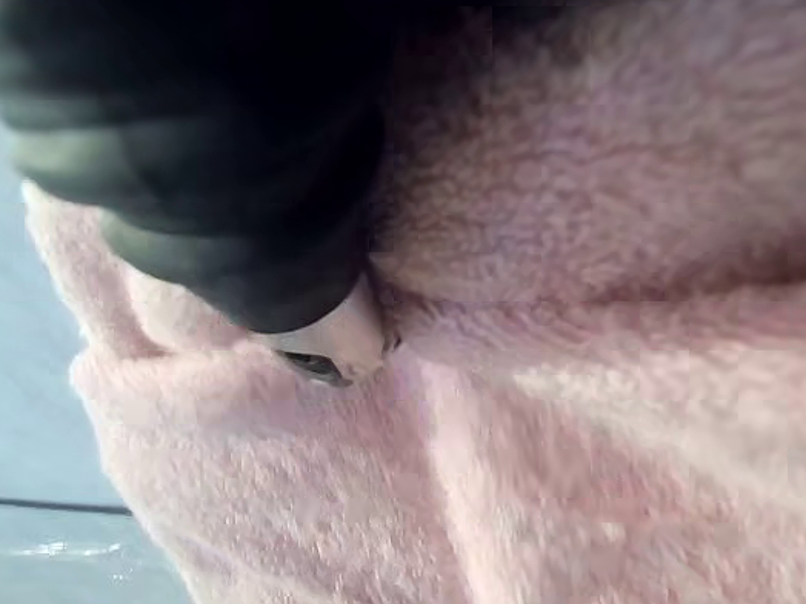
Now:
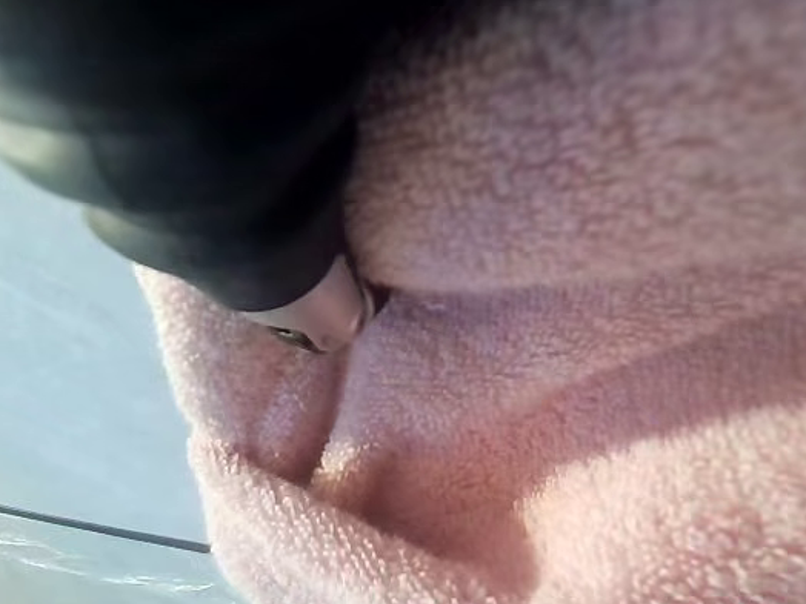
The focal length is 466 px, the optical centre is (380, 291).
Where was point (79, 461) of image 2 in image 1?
out of view
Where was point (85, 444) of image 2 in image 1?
out of view
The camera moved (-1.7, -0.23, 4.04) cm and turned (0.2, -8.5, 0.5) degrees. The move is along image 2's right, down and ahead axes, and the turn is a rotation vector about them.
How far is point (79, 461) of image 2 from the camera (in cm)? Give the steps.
Same point in image 1: out of view, so can't triangulate
Depth ≈ 21.1 cm
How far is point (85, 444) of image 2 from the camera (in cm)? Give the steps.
Same point in image 1: out of view, so can't triangulate
Depth ≈ 20.5 cm
